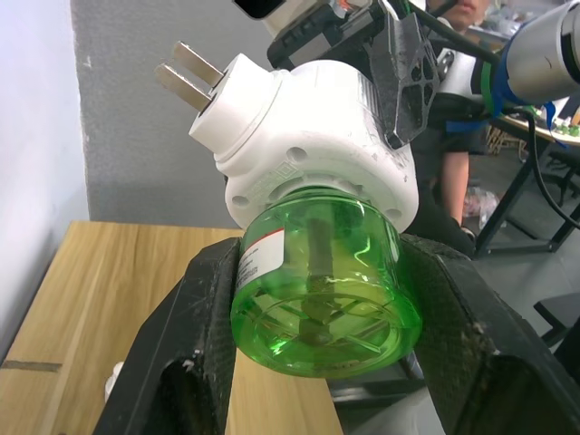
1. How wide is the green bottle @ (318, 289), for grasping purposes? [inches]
Close to 1.4 in.
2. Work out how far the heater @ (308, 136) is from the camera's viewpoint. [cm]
Maybe 9.0 cm.
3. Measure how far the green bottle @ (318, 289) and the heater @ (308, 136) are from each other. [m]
Straight line: 0.041 m.
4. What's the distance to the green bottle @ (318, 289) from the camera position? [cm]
That's 6.9 cm.
